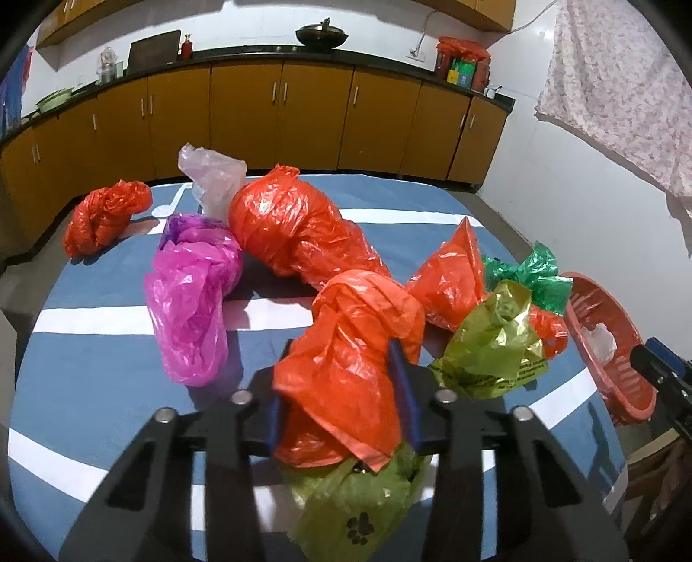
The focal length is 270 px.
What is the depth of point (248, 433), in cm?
6.2
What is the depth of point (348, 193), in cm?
33.4
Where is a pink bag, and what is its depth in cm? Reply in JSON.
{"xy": [190, 294], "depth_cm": 12.2}
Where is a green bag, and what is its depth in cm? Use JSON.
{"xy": [532, 277], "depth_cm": 19.4}
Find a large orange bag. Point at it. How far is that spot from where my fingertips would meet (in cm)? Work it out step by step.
Where the fingertips would meet: pixel (344, 352), depth ≈ 13.1 cm
Large orange bag: pixel (294, 225), depth ≈ 16.2 cm
Ahead = object depth − fingertip depth = 16.2 − 13.1 = 3.1 cm
Right of the fingertips ≈ -3.1 cm
Down from the fingertips ≈ -7.1 cm
Straight-line distance = √(ahead² + right² + down²) = √(3.1² + (-3.1)² + (-7.1)²) = 8.3 cm
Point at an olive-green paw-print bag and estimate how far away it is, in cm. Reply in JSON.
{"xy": [359, 502], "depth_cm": 7.9}
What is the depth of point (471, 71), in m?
1.328
